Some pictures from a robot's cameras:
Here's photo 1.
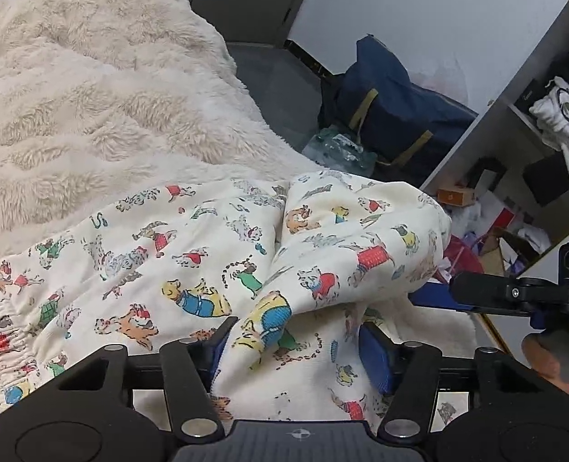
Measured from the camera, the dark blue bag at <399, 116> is 114 centimetres away.
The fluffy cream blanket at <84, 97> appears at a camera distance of 26 centimetres.
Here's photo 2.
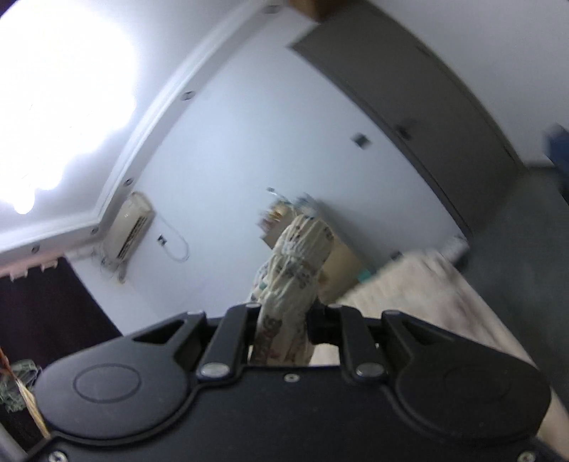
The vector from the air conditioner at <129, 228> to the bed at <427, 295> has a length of 274 centimetres.
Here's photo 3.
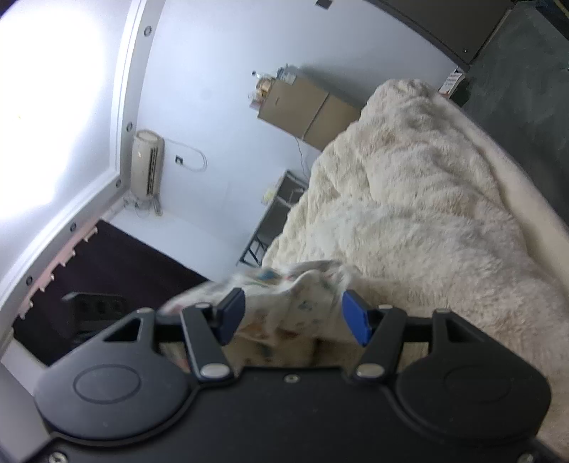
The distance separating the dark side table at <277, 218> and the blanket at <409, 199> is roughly 200 centimetres.
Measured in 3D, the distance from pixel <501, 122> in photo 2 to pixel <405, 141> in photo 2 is 85 centimetres.
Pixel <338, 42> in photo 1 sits 190 centimetres from the camera.
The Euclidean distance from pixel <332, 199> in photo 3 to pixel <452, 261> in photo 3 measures 52 centimetres.
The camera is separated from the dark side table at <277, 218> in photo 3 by 235 centimetres.
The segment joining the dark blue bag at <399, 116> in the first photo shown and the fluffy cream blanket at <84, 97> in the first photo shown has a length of 110 centimetres.
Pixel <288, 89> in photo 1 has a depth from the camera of 185 centimetres.
